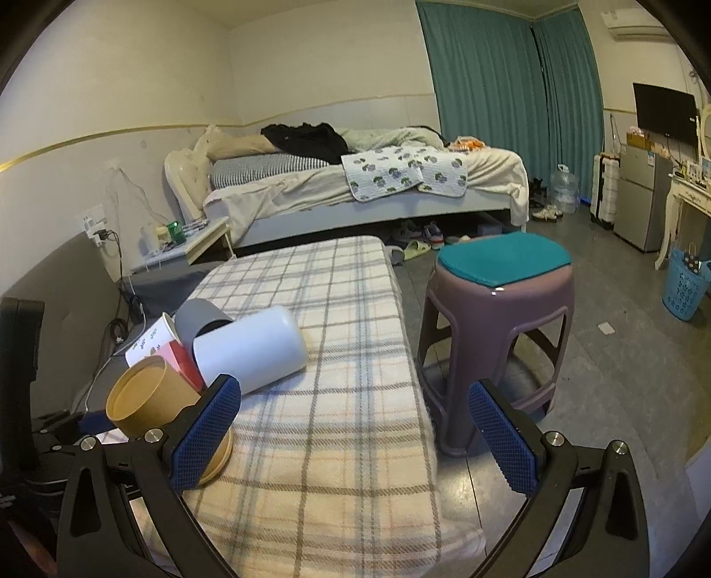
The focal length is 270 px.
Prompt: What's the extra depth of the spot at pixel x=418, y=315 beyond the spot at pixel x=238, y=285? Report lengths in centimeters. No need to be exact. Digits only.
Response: 65

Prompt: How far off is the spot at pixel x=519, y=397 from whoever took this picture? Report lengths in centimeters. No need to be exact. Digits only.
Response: 71

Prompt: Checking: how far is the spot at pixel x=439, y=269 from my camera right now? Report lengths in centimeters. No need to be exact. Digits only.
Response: 52

